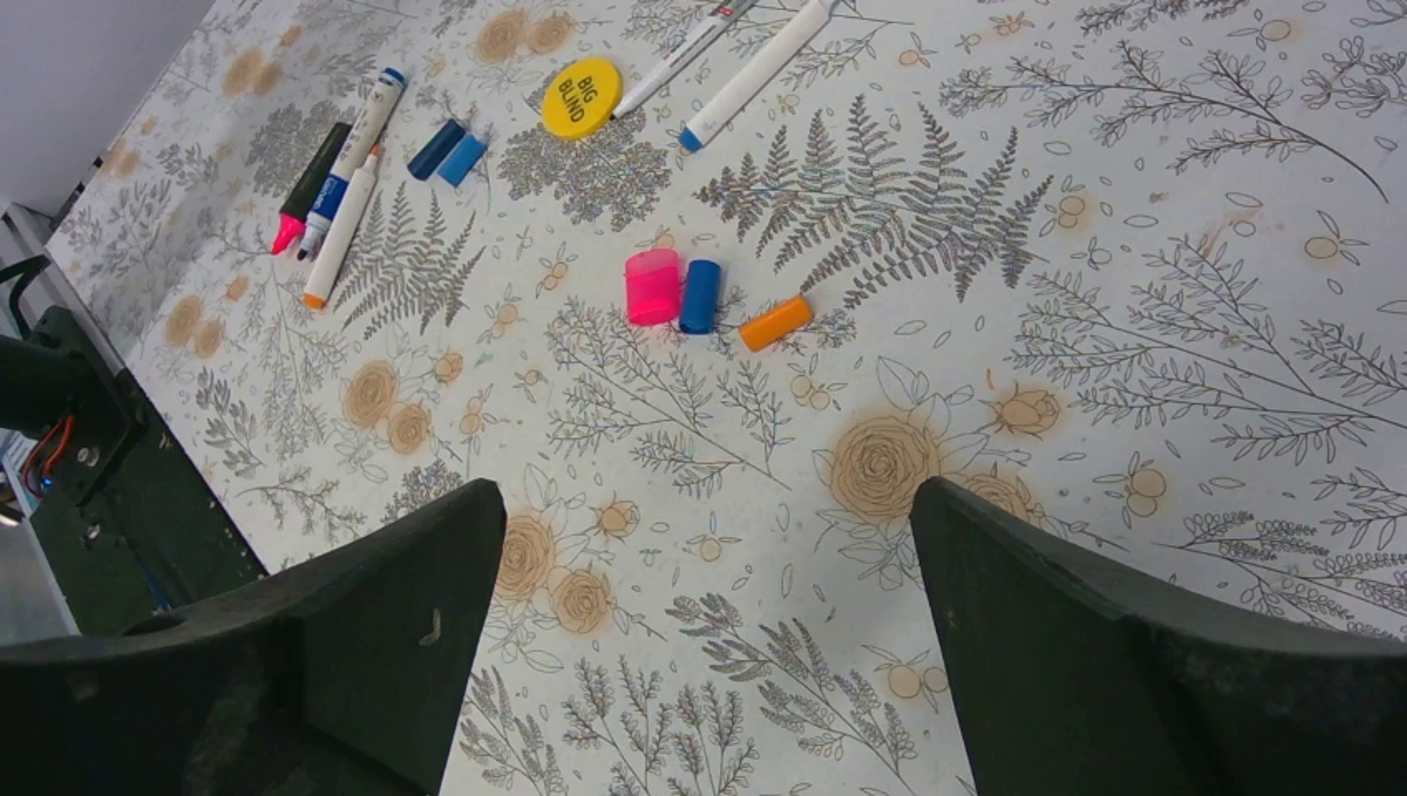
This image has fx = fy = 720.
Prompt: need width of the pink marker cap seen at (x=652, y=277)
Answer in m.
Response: 0.025

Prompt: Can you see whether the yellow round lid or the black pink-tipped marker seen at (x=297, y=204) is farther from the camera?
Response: black pink-tipped marker

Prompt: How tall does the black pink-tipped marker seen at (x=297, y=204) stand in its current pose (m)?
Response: 0.017

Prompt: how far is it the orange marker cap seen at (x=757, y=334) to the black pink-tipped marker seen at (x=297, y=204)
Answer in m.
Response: 0.341

